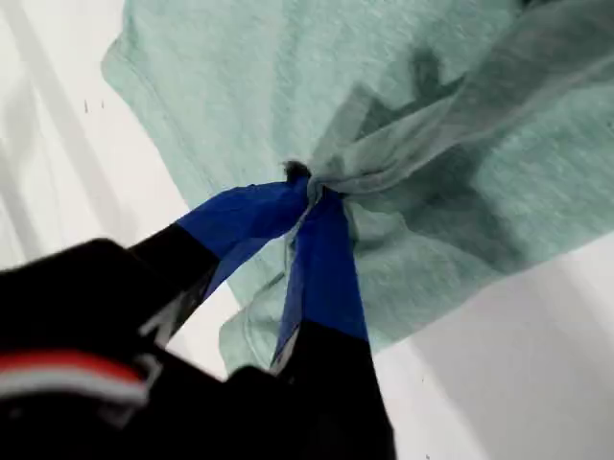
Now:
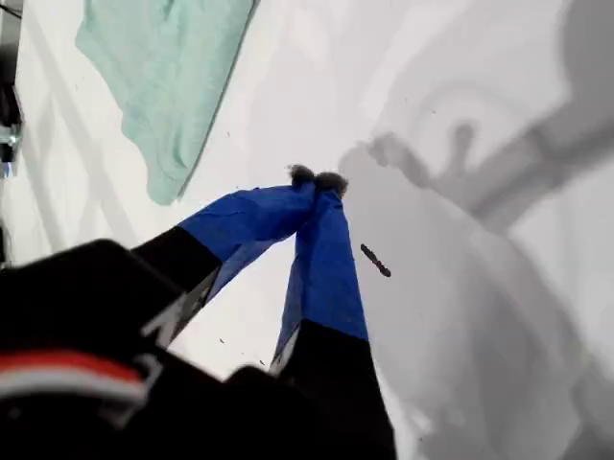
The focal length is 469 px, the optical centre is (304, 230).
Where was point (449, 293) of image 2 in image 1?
out of view
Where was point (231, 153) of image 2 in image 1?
[418, 402]
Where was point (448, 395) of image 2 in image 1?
out of view
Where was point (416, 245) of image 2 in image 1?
out of view
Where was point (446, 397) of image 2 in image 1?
out of view
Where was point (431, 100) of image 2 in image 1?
out of view
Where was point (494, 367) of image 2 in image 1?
out of view
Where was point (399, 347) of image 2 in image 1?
out of view
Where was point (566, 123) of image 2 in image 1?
out of view
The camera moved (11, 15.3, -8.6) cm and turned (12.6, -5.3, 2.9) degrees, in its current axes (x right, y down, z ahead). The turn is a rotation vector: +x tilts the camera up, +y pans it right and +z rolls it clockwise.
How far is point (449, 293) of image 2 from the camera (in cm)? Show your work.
In image 1: out of view, so can't triangulate
Depth by eye ≈ 16.9 cm
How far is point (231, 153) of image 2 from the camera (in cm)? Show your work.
In image 1: (418, 402)
Lens distortion: small
Without the rotation = (418, 402) rotated by (-12.6, 5.3, -2.9) degrees = (495, 531)
Shift in y = 531 - 153 = 378 px
Pixels from centre = 531 - 230 = 301 px
Depth = (focal length * move down - pixels from centre * move ahead) / shift = (469 * 15.3 - 301 * (-8.6)) / 378 = (7175.7 - (-2588.6)) / 378 = 9764.3 / 378 = 25.8 cm
